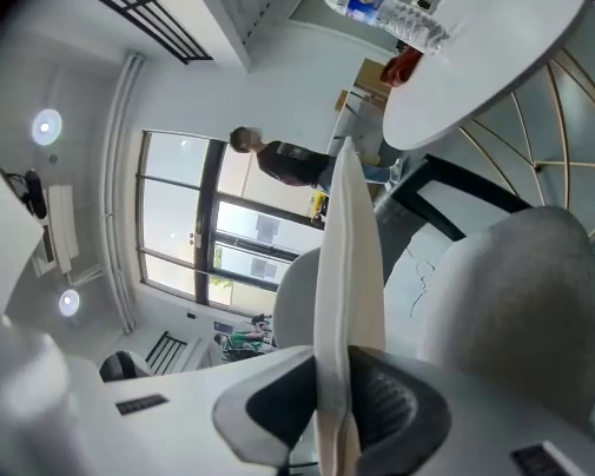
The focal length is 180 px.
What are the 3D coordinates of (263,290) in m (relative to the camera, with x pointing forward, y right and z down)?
(3.784, -0.761, 1.121)

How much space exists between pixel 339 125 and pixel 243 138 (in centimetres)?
169.9

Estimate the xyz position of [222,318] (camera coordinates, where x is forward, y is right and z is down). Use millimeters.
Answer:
(3707, -1747, 1755)

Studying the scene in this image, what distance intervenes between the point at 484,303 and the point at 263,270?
369.6 cm

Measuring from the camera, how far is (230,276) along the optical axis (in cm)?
374.0

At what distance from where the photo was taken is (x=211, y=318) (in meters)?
3.733

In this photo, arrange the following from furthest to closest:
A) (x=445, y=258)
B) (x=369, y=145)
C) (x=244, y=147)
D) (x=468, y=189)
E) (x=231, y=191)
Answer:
(x=231, y=191), (x=369, y=145), (x=244, y=147), (x=445, y=258), (x=468, y=189)

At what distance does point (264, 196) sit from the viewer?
11.060 feet

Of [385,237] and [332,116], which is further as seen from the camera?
[332,116]

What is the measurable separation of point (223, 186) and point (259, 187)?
2.315 feet

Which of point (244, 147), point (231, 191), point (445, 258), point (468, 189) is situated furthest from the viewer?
point (231, 191)

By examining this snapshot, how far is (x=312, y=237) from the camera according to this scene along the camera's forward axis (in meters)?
3.506

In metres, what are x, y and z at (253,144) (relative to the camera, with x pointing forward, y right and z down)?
(1.401, -0.366, -0.758)

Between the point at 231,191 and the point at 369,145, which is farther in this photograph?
the point at 231,191

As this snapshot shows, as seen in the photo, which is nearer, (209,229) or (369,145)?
(369,145)

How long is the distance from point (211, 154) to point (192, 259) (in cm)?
215.6

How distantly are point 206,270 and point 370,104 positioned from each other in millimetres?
4314

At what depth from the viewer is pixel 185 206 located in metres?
3.430

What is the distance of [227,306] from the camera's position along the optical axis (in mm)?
3955

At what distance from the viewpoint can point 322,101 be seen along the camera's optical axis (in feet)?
8.179

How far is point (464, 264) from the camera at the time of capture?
0.258 metres

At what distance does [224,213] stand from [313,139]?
2.116 m

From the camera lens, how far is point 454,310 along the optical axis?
25.0 cm
